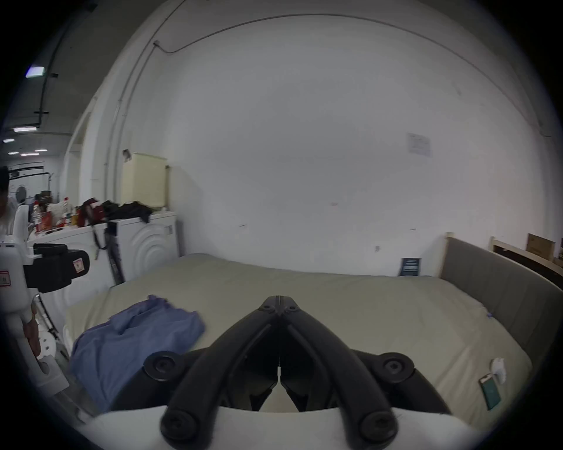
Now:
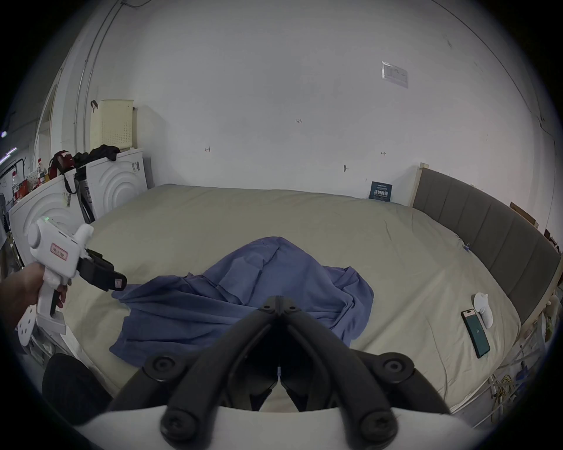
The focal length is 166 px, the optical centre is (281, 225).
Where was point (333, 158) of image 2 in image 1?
[366, 239]
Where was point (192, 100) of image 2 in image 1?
[228, 173]
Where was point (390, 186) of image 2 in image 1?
[419, 260]
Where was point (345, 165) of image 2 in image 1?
[377, 246]
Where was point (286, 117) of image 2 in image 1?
[323, 200]
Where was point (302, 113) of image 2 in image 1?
[338, 196]
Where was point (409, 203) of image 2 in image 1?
[437, 274]
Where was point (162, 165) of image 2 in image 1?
[195, 232]
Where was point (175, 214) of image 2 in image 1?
[216, 300]
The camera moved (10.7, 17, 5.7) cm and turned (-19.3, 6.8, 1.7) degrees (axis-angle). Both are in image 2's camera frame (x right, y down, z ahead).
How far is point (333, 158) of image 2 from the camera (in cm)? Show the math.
Same point in image 1: (366, 239)
Lens distortion: too large to triangulate
Depth by eye ≈ 101.0 cm
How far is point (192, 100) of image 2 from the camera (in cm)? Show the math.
Same point in image 1: (228, 173)
Lens distortion: too large to triangulate
Depth by eye ≈ 87.3 cm
